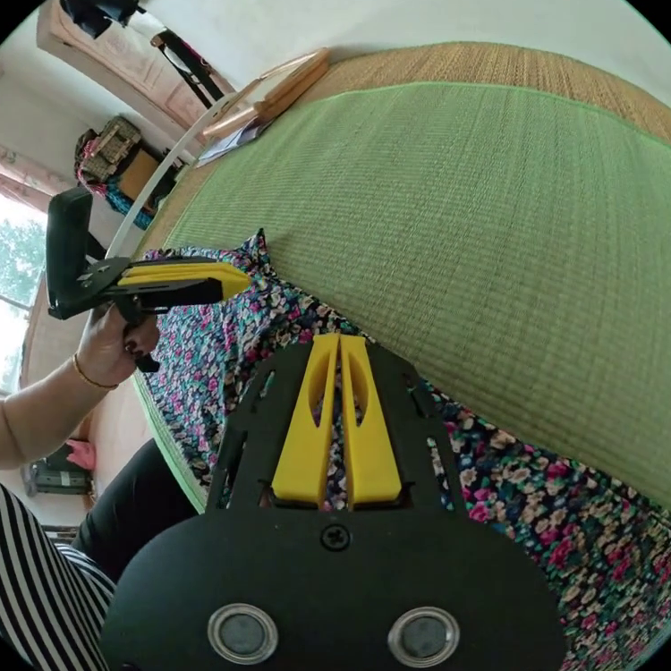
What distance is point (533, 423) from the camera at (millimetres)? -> approximately 143 millimetres
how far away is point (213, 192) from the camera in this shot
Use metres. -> approximately 0.508 metres
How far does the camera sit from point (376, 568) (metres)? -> approximately 0.037 metres
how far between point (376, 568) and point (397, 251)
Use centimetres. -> approximately 24.5 centimetres
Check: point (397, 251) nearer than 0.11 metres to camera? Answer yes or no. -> no
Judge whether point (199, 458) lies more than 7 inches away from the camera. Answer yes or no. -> yes
